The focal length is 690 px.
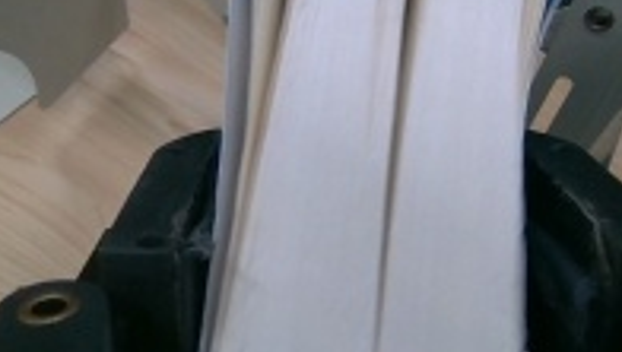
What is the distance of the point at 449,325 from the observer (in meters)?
0.07

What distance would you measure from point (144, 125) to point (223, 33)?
8.2 cm

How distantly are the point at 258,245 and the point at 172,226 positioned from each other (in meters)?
0.01

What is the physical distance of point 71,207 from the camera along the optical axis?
347 millimetres

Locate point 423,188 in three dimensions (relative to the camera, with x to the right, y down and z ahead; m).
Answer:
(0.013, 0.001, 0.078)

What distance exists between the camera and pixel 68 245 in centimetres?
33.7

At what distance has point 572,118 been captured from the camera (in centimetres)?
24.4

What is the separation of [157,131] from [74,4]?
0.265ft

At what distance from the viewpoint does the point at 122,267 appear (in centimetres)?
7.3

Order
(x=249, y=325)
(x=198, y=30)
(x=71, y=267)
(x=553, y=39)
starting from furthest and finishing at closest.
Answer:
(x=198, y=30), (x=71, y=267), (x=553, y=39), (x=249, y=325)

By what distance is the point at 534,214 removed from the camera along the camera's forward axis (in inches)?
3.57

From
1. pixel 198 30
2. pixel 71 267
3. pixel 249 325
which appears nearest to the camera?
pixel 249 325

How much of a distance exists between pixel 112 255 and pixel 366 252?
0.089 ft

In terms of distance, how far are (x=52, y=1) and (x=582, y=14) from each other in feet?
0.75

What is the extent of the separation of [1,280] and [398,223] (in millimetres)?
294

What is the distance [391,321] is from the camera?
2.94 inches

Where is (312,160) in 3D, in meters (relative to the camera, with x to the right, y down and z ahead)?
(0.000, -0.002, 0.078)

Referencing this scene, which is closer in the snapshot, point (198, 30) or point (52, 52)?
point (52, 52)

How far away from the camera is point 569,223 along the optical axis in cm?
8.2

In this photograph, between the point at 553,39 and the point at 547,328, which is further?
the point at 553,39

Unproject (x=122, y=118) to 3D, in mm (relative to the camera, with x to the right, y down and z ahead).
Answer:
(-104, -32, 379)

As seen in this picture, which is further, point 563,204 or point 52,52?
point 52,52

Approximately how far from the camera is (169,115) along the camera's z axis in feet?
1.26
